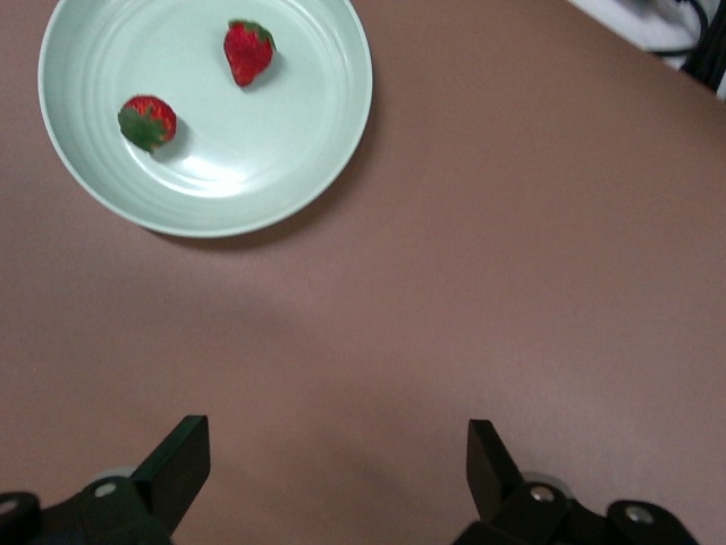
Measured only along the gripper's pointing direction, how far away from the fingertips is the strawberry seen at (247, 40)? Roughly is fine. Don't use digits.
=> five inches
distance from fingertips to the plate seen at (255, 150)? Roughly is fine. Don't use digits.
=> eight inches
For alignment with the strawberry seen at (247, 40), is a left correction of the hand required? Return a boolean.
=> true
